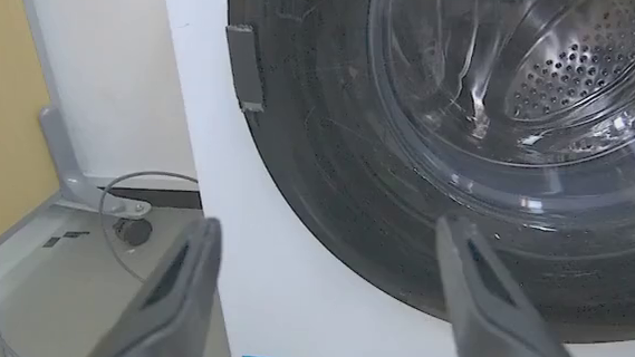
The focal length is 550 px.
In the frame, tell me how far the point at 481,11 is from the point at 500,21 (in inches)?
0.68

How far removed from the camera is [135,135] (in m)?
1.11

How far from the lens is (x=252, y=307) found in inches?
21.72

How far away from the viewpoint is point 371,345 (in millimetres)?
545

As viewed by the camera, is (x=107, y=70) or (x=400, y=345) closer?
(x=400, y=345)

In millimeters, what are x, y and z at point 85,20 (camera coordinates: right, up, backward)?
(-423, 286, -1017)

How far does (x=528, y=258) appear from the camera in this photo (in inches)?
17.32

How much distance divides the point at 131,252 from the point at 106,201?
0.15 m

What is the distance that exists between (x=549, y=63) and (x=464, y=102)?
7.3 cm

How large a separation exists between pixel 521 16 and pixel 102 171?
3.207 ft

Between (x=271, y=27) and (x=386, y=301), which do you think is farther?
(x=386, y=301)

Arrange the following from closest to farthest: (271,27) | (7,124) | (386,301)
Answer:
1. (271,27)
2. (386,301)
3. (7,124)

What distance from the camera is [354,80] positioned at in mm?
424

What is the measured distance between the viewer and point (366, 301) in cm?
51.8

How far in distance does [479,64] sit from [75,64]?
86.8 centimetres

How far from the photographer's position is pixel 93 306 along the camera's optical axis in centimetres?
92.8

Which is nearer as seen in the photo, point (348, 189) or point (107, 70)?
point (348, 189)

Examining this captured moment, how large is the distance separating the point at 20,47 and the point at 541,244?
3.126 feet

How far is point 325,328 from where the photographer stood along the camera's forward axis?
0.55m

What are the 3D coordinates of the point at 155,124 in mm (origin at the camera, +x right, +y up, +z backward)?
(-319, 105, -1092)

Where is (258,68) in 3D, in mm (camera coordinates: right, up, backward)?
(-42, 76, -389)

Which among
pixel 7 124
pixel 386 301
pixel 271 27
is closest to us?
pixel 271 27

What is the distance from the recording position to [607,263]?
1.397 ft
